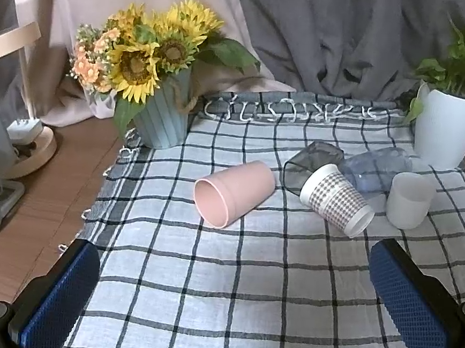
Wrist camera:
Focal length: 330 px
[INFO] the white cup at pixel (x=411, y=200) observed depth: 391 mm
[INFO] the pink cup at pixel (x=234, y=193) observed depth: 426 mm
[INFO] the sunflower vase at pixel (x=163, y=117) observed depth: 587 mm
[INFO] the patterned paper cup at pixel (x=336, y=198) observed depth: 417 mm
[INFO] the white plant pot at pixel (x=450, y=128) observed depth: 480 mm
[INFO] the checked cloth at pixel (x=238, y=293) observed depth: 361 mm
